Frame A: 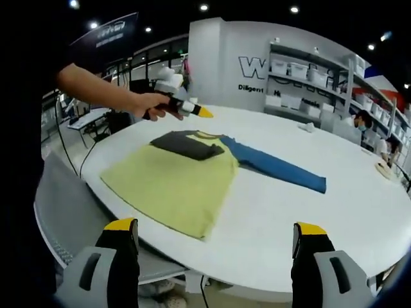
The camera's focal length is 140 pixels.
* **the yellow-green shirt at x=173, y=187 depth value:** 0.31 m.
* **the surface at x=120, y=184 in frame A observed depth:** 0.30 m.
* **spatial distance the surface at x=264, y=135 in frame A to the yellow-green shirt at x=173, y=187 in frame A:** 0.50 m.
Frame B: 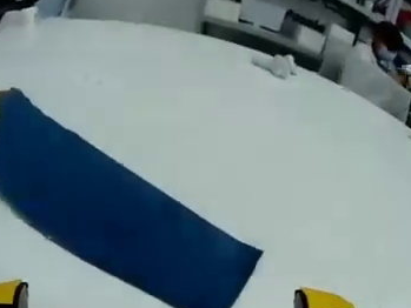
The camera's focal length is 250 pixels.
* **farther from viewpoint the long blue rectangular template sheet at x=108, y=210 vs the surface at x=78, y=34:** The surface at x=78, y=34.
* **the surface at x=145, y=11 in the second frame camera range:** 2.24 m.
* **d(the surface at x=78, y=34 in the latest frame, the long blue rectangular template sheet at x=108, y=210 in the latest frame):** 0.69 m.
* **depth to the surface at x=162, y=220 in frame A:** 0.23 m.
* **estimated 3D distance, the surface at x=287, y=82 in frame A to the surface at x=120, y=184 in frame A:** 2.86 m.
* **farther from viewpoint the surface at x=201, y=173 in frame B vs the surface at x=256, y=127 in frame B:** The surface at x=256, y=127 in frame B.
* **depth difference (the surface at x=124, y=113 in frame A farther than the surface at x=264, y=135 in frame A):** 1.52 m.
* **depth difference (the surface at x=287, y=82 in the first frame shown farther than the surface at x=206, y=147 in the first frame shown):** 1.54 m.
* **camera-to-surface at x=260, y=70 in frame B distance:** 0.68 m.
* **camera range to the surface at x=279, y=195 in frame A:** 0.30 m.
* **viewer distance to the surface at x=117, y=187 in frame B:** 0.24 m.
